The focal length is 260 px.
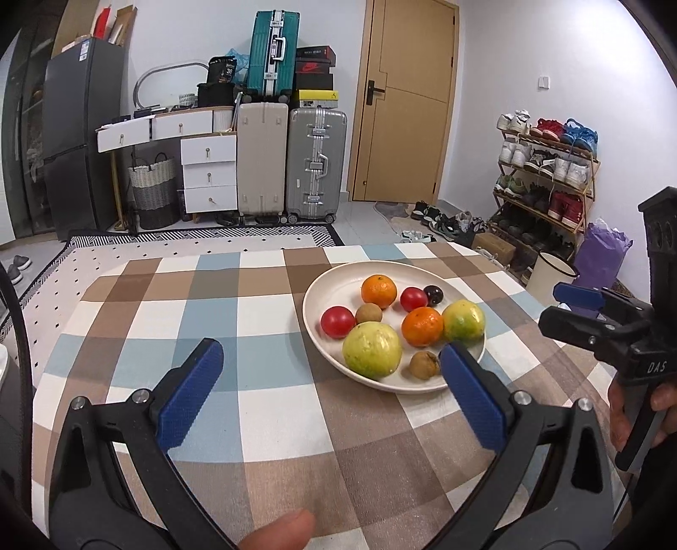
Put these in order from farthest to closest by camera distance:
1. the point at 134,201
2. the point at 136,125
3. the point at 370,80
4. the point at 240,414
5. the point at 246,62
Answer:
the point at 370,80 > the point at 134,201 > the point at 246,62 > the point at 136,125 > the point at 240,414

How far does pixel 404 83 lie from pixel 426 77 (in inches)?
9.98

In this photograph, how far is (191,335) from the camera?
23.3 centimetres

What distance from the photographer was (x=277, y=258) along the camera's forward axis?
380 mm

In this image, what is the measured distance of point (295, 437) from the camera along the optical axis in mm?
161

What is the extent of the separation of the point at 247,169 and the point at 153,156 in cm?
92.4

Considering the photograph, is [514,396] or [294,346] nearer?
[514,396]

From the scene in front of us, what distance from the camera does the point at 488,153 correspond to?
1.709m

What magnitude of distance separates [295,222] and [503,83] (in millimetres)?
1983

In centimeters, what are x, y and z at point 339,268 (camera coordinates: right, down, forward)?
(1.0, 0.5, 31.9)

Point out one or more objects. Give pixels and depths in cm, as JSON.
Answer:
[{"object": "shoe rack", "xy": [546, 178], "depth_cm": 99.7}]

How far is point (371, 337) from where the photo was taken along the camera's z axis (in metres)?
0.192

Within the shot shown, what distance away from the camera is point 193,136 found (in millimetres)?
1234

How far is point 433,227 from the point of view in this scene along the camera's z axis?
1.735 m

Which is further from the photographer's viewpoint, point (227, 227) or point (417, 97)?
point (417, 97)

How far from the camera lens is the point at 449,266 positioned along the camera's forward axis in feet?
1.349

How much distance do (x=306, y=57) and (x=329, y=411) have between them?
1.858 meters

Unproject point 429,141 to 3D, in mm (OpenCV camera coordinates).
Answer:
(903, -1126, 2077)
